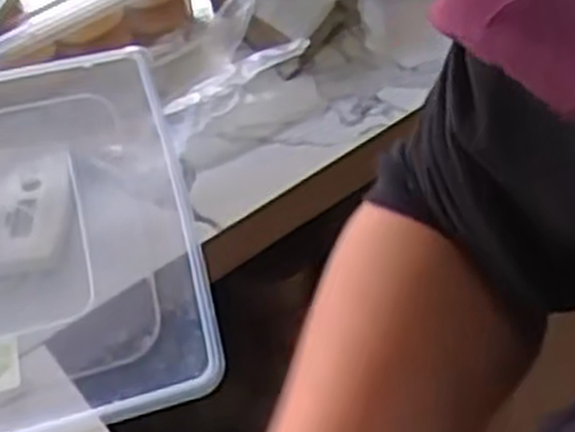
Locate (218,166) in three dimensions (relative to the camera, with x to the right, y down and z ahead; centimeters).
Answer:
(-5.2, -3.7, 70.6)

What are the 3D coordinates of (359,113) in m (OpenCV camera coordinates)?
(0.055, -0.079, 0.723)

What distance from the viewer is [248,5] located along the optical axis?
0.765 m

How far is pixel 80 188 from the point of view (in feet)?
2.192

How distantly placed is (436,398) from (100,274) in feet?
1.134

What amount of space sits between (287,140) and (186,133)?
0.254 ft

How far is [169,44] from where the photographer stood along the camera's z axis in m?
0.776

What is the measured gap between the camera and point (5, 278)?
63.3cm

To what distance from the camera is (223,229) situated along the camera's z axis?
658 mm

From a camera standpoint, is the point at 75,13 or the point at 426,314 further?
the point at 75,13

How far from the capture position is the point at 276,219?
2.235ft

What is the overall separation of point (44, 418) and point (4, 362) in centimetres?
4.6

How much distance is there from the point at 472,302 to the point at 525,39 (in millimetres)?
124

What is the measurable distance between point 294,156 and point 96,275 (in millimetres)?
173

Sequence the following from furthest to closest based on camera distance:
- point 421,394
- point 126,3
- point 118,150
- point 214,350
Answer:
point 126,3
point 118,150
point 214,350
point 421,394

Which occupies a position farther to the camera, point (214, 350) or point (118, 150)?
point (118, 150)

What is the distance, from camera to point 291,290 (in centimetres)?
89.6

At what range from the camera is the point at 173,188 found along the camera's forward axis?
0.689m

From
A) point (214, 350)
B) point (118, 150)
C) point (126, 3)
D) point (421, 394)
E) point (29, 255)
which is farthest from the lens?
point (126, 3)

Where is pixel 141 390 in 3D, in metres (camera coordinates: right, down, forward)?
(-0.087, 0.103, 0.560)

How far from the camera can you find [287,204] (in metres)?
0.680

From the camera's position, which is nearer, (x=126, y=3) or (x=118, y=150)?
(x=118, y=150)

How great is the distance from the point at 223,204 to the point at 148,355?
0.454ft
